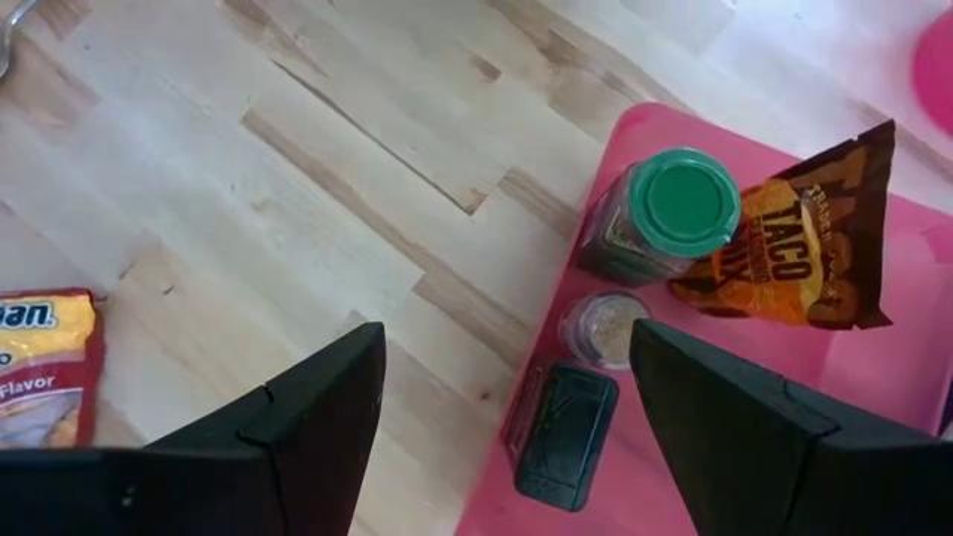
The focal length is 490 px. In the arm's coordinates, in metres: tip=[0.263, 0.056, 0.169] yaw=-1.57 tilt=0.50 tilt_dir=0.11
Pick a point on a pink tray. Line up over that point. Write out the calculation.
Pink tray: at (882, 369)
Going straight down, the gripper lands at: (510, 338)
Gap right in the picture ≈ 0.221 m
Gap up in the picture ≈ -0.019 m
Picture right, in the arm's axes = (cos(yaw), sin(yaw)) = (cos(-1.57), sin(-1.57)) = (0.001, -1.000)
Picture up, in the arm's axes = (-sin(yaw), cos(yaw)) = (1.000, 0.001)
Move = gap right × picture right + gap up × picture up = 0.221 × (0.001, -1.000) + (-0.019) × (1.000, 0.001) = (-0.019, -0.221) m
New position = tip + move = (0.263, 0.056) + (-0.019, -0.221) = (0.244, -0.165) m
Length of the move = √((-0.019)² + (-0.221)²) = 0.222 m
Lined up to begin with (within 0.02 m)? 0.222 ≥ 0.02, so no
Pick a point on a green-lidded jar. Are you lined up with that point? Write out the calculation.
Green-lidded jar: at (663, 218)
Going straight down, the gripper lands at: (510, 338)
Gap right in the picture ≈ 0.058 m
Gap up in the picture ≈ 0.047 m
Picture right, in the arm's axes = (cos(yaw), sin(yaw)) = (cos(-1.57), sin(-1.57)) = (0.001, -1.000)
Picture up, in the arm's axes = (-sin(yaw), cos(yaw)) = (1.000, 0.001)
Move = gap right × picture right + gap up × picture up = 0.058 × (0.001, -1.000) + 0.047 × (1.000, 0.001) = (0.047, -0.058) m
New position = tip + move = (0.263, 0.056) + (0.047, -0.058) = (0.310, -0.002) m
Length of the move = √(0.047² + (-0.058)²) = 0.075 m
Lined up (within 0.02 m)? 0.075 ≥ 0.02, so no
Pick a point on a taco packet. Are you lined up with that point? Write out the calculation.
Taco packet: at (792, 274)
Going straight down, the gripper lands at: (510, 338)
Gap right in the picture ≈ 0.125 m
Gap up in the picture ≈ 0.029 m
Picture right, in the arm's axes = (cos(yaw), sin(yaw)) = (cos(-1.57), sin(-1.57)) = (0.001, -1.000)
Picture up, in the arm's axes = (-sin(yaw), cos(yaw)) = (1.000, 0.001)
Move = gap right × picture right + gap up × picture up = 0.125 × (0.001, -1.000) + 0.029 × (1.000, 0.001) = (0.029, -0.125) m
New position = tip + move = (0.263, 0.056) + (0.029, -0.125) = (0.292, -0.069) m
Length of the move = √(0.029² + (-0.125)²) = 0.128 m
Lined up (within 0.02 m)? 0.128 ≥ 0.02, so no
